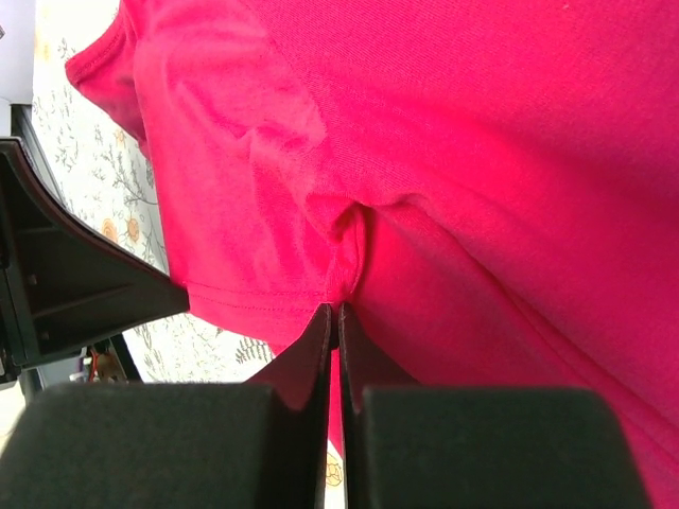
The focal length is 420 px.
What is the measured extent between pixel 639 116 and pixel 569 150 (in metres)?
0.014

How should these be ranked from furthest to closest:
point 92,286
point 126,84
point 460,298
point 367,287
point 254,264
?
point 126,84 > point 92,286 > point 254,264 > point 367,287 > point 460,298

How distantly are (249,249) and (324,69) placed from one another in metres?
0.087

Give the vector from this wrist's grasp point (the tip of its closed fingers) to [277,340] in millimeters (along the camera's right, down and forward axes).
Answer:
(-26, 16, 32)

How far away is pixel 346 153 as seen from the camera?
0.418 ft

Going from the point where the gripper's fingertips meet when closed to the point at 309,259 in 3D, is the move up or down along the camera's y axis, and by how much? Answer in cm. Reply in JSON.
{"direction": "up", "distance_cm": 1.9}

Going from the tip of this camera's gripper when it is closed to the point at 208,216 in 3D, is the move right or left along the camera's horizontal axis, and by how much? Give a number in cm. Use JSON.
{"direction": "left", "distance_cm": 6.4}

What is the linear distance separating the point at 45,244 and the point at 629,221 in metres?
0.221

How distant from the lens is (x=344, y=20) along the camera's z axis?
128mm

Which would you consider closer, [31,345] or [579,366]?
[579,366]

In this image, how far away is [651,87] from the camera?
80mm

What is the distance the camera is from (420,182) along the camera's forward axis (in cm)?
11.2

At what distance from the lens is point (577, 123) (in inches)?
3.49

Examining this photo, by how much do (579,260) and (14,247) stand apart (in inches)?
8.35

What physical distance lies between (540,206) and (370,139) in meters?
0.052

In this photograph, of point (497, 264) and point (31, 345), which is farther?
point (31, 345)

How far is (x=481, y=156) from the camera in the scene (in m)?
0.106

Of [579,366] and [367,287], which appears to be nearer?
[579,366]

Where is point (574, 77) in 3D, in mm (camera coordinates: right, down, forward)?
(50, -39, 88)

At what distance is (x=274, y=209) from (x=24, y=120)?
1.723ft

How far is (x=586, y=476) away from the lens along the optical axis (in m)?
0.030

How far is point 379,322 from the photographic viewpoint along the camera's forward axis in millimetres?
141

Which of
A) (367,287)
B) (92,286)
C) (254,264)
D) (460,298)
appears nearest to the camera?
(460,298)

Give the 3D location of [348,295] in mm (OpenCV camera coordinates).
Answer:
(3, 13, 147)

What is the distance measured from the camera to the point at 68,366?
459 mm

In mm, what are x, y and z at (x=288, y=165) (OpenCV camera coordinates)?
(-18, -32, 144)

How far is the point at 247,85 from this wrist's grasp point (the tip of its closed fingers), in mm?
99
